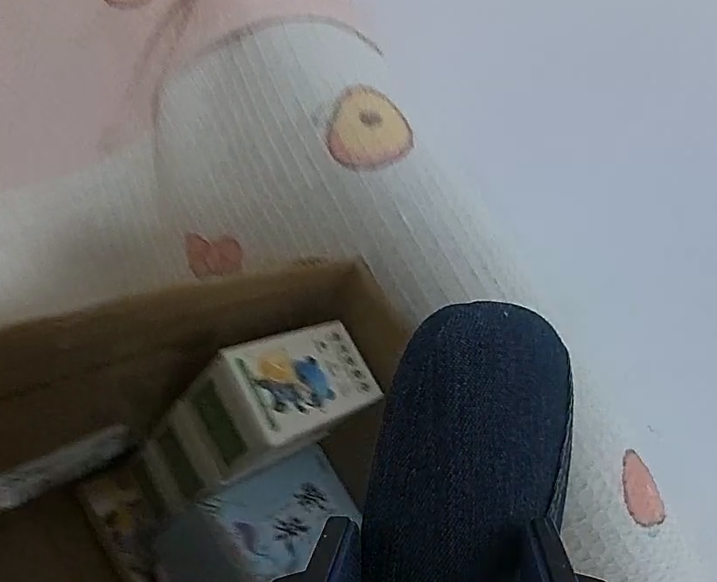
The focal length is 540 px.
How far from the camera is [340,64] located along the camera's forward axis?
300mm

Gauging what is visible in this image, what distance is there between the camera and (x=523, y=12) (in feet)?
1.146

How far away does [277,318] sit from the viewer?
0.263 metres

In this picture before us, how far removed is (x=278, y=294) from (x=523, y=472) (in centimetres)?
16.4

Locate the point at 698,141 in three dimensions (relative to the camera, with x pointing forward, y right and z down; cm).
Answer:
(29.6, 21.6, -11.1)

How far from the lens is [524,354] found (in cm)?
12.0

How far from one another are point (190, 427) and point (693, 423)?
321 mm

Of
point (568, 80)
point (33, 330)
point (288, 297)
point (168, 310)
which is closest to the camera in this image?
point (33, 330)

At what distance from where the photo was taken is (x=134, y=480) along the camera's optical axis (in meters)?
0.277

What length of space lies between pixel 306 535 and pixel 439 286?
0.458 ft

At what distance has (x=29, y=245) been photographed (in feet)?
1.121

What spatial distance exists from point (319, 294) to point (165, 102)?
212 millimetres

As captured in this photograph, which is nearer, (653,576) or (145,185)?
(653,576)

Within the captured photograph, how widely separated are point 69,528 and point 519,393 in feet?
0.868

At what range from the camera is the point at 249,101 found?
321mm

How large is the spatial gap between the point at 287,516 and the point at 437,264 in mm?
145

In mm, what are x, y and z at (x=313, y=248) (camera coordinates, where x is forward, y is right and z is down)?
(303, -25, -24)

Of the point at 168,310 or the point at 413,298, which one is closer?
the point at 168,310

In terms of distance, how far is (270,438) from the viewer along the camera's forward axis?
0.670ft

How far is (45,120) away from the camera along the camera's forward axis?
14.28 inches

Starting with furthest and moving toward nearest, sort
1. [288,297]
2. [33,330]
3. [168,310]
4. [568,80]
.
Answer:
[568,80] → [288,297] → [168,310] → [33,330]

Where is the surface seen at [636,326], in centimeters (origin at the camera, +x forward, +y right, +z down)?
(32.8, 18.7, 1.9)

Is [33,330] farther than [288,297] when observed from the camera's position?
No
